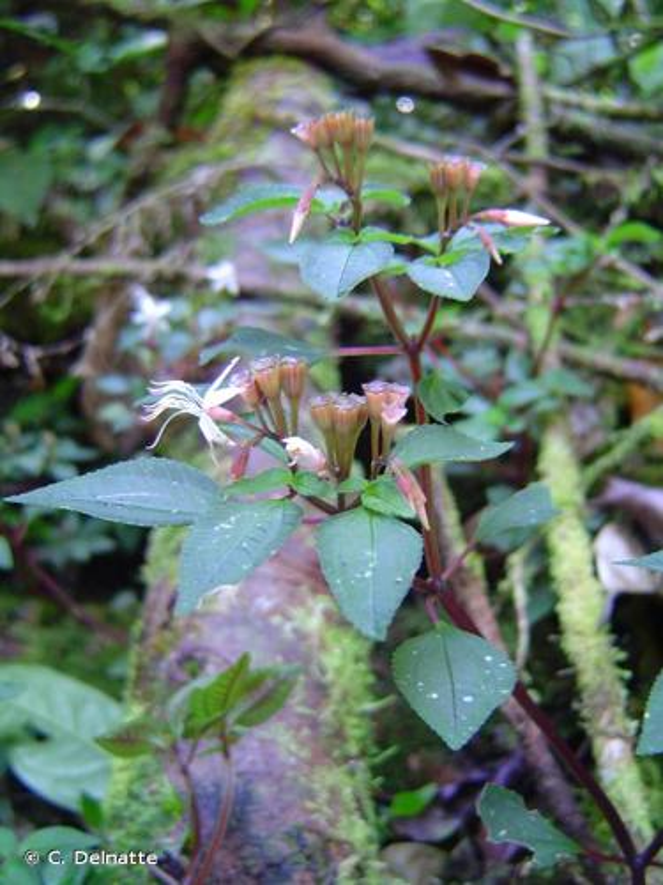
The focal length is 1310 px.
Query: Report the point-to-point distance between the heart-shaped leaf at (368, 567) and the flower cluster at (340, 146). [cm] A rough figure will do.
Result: 16
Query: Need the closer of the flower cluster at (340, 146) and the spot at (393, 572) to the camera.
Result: spot at (393, 572)
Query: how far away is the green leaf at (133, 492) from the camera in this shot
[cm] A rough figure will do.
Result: 46
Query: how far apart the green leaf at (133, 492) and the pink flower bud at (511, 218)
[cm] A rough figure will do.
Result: 18
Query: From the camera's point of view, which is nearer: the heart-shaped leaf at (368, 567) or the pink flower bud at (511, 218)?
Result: heart-shaped leaf
